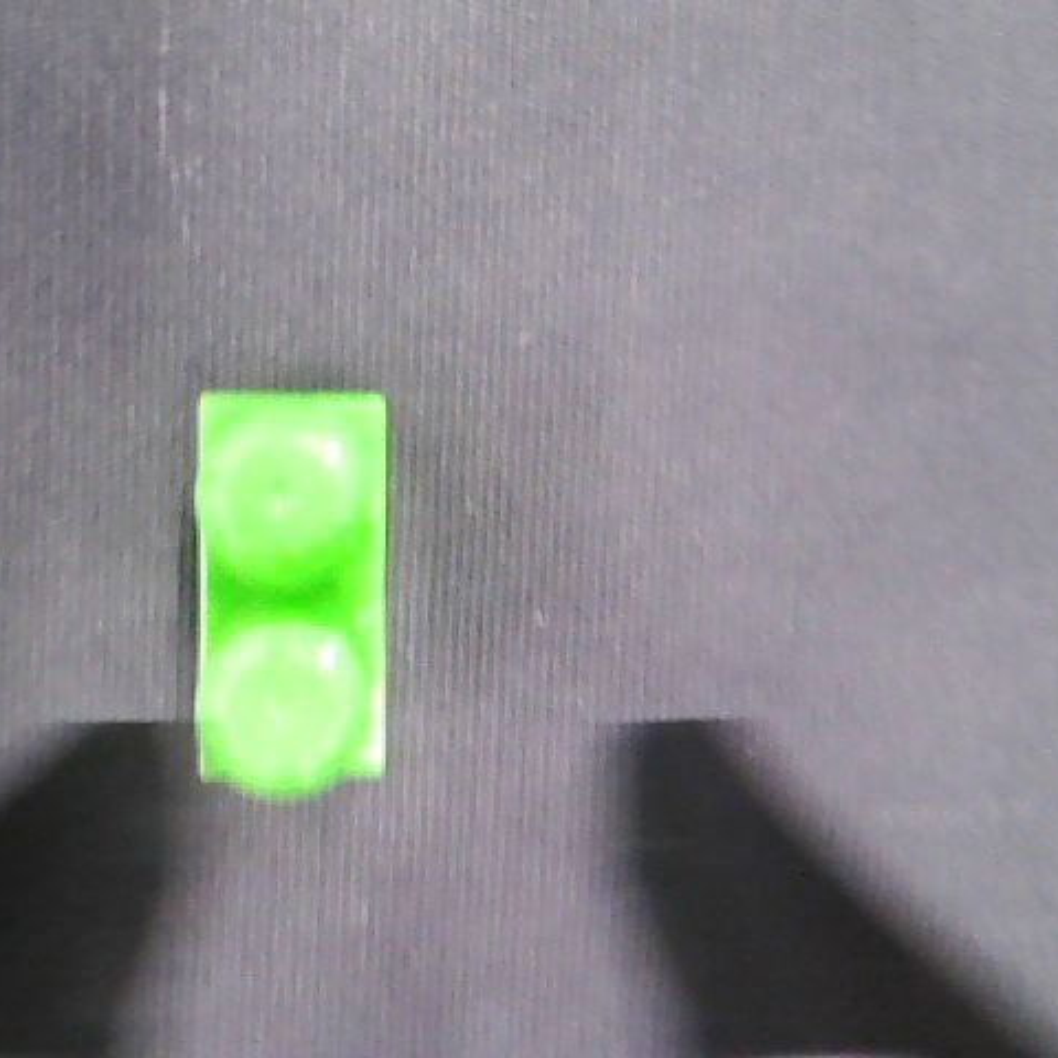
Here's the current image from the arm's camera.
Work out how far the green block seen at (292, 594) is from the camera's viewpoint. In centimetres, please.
18.1 cm
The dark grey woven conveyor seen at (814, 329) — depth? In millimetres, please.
208 mm
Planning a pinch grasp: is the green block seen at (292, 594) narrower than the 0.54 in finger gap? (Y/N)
N
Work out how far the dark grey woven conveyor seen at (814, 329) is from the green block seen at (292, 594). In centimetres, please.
11.1 cm
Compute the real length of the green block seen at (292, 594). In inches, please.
2.5 in
